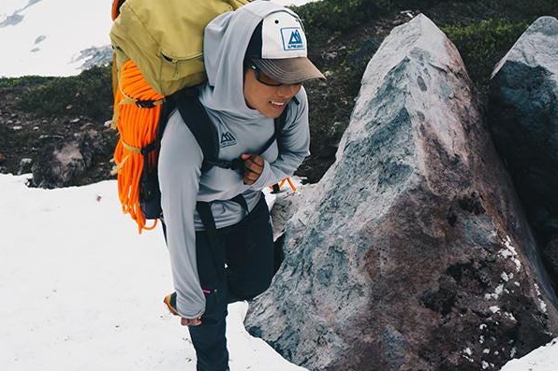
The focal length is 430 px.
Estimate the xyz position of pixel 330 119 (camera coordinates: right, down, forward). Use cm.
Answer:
(116, -152, 984)

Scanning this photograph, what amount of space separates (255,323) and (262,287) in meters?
1.19

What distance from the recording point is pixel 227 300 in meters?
3.52

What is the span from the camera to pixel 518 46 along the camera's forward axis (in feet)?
17.7

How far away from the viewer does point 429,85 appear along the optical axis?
15.9 ft

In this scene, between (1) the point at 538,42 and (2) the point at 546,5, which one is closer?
(1) the point at 538,42

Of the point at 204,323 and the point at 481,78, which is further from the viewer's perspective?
the point at 481,78

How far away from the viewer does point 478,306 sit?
413 centimetres

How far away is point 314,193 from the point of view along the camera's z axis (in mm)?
5457

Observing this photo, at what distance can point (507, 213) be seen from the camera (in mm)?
4892

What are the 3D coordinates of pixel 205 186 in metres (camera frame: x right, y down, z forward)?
(-0.50, 0.01, 2.95)

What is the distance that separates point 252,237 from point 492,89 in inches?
154

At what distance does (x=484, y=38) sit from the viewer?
9826mm

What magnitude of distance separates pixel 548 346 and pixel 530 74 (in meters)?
3.03

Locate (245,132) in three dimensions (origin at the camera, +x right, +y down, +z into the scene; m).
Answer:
(-0.22, -0.35, 2.84)

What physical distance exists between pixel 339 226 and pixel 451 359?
5.30 feet

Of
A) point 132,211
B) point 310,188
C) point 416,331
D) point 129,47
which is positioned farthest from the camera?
point 310,188

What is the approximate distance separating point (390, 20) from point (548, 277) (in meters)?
12.0

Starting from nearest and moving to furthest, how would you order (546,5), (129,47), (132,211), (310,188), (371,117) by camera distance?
(129,47) < (132,211) < (371,117) < (310,188) < (546,5)

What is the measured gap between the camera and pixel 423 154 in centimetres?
424

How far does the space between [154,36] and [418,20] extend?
479cm

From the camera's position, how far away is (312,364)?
4.16m

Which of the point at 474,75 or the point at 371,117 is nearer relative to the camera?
the point at 371,117
